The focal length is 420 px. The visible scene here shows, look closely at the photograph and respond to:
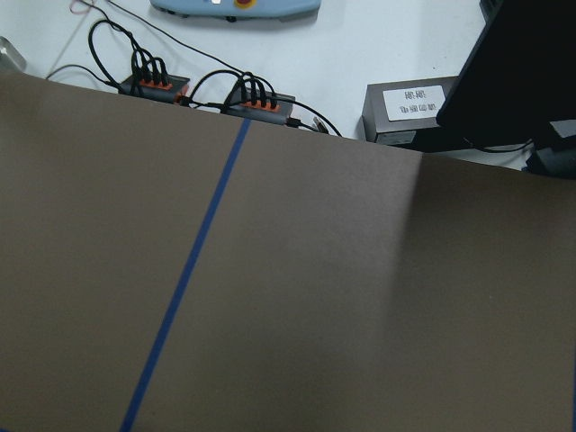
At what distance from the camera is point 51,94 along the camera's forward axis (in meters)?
0.595

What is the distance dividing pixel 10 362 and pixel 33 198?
198 millimetres

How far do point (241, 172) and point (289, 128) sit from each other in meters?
0.086

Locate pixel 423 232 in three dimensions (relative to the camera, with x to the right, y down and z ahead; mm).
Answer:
(148, 20, 454)

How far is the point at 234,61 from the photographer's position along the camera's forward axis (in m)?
0.672

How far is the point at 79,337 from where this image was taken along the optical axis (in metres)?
0.442

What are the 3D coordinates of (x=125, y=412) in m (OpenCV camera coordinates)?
(-0.159, 0.194, 0.406)

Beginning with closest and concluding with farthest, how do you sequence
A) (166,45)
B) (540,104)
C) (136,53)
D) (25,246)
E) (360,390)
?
(360,390)
(540,104)
(25,246)
(136,53)
(166,45)

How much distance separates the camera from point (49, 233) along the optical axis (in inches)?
19.61

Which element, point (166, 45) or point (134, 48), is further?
point (166, 45)

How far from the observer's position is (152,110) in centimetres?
56.5

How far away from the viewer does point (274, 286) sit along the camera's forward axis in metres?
0.445

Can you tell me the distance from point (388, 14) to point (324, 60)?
0.470ft

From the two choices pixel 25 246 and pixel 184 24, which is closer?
pixel 25 246

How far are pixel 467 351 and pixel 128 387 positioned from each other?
33.6 centimetres

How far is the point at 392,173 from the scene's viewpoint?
1.603 feet

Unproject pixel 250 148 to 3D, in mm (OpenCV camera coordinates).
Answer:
(-47, -84, 524)

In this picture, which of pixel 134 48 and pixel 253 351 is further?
pixel 134 48

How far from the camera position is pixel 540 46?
341 mm

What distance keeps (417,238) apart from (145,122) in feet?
1.240

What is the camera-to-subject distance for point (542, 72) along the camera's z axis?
0.370 meters

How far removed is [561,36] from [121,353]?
0.495 m

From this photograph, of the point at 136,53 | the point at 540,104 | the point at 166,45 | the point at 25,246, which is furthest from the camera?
the point at 166,45
